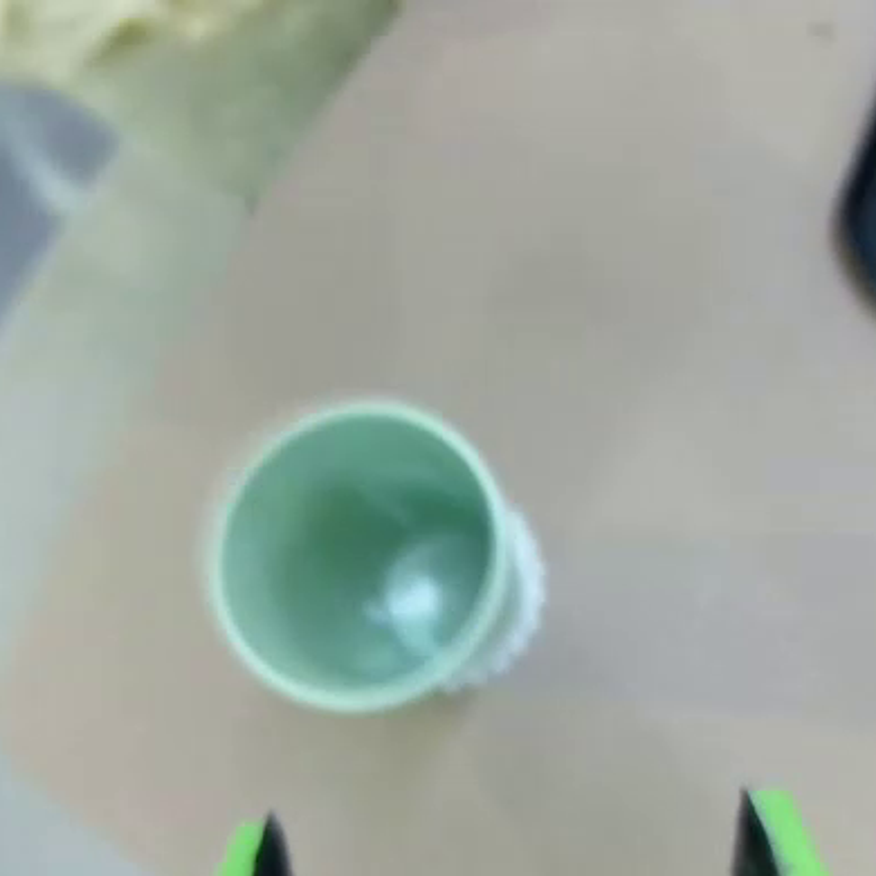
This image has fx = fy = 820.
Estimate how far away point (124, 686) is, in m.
0.403
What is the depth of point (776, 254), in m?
0.373
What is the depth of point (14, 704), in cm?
41.5
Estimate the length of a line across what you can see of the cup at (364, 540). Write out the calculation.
True size ≈ 8.5 cm
Opposite edges: (328, 409), (408, 701)
Size in pixels = √((408 - 328)² + (701 - 409)²) = 303 px
